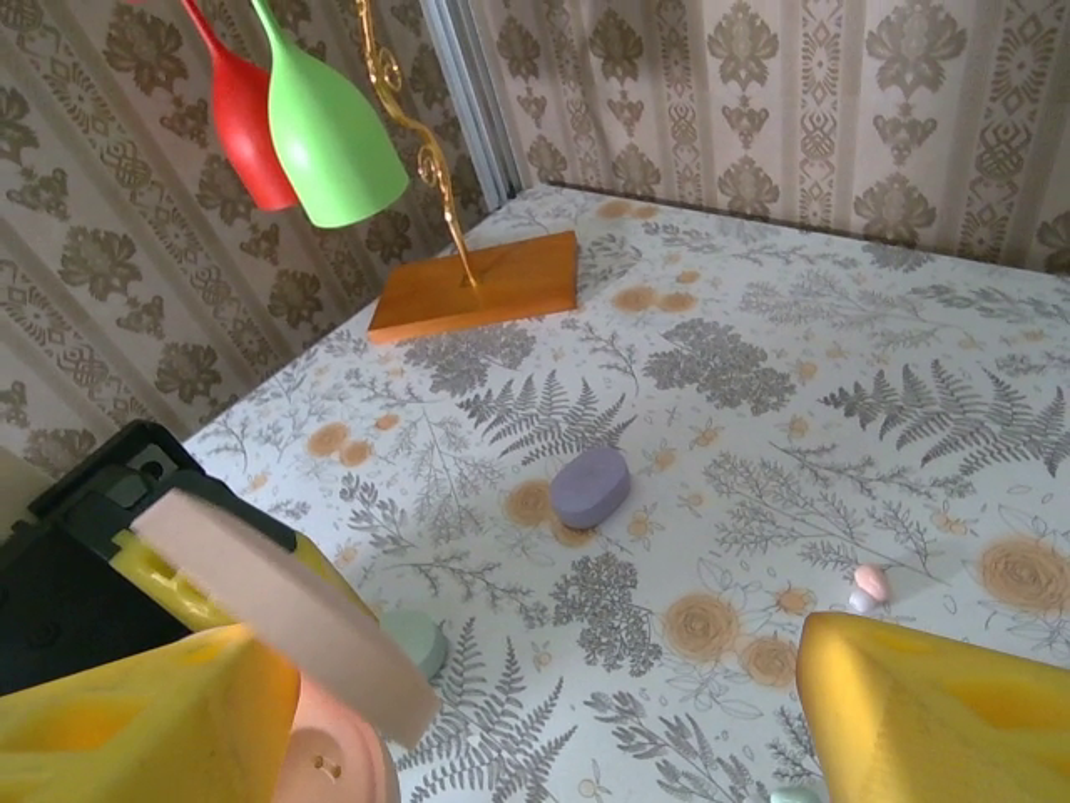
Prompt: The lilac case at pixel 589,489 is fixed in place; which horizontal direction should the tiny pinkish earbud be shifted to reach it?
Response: Left.

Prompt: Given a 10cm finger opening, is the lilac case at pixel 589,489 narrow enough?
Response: Yes.

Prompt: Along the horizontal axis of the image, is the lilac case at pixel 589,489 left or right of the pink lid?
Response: Right.

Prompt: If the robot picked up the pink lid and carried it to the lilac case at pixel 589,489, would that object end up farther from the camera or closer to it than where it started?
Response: Farther.

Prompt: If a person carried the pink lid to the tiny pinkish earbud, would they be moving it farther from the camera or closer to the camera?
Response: Farther.

